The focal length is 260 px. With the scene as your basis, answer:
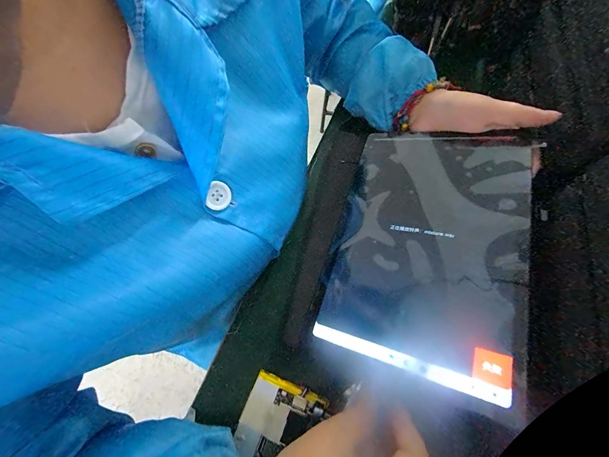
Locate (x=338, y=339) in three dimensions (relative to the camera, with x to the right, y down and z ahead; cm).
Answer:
(2.8, 9.1, 21.0)

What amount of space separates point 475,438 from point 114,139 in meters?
0.272

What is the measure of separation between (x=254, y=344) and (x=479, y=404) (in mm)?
176

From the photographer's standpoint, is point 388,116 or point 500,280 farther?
point 388,116

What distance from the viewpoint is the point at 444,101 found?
26.5cm

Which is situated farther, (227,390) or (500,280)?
(227,390)

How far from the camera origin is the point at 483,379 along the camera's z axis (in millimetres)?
167

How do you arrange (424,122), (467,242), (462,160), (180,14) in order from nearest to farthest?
(180,14) → (467,242) → (462,160) → (424,122)

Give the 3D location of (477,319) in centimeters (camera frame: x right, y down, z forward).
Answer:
(12.5, 6.6, 18.5)

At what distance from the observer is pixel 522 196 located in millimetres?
210

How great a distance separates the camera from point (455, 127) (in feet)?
0.860

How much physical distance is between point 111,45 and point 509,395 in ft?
0.991

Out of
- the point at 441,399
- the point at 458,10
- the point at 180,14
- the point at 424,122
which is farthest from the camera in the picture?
the point at 458,10

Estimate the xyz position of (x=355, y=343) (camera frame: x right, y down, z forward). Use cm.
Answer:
(4.1, 9.2, 20.4)

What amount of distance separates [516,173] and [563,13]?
192 mm

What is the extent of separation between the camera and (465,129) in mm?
257

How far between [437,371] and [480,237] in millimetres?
110

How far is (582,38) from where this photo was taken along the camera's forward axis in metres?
0.259

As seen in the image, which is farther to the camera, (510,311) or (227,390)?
(227,390)

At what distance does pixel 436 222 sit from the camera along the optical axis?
9.02 inches

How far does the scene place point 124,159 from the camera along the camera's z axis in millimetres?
141

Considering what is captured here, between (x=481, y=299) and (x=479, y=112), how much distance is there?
0.175 m

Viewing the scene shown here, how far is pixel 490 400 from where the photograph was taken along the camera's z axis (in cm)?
16.1
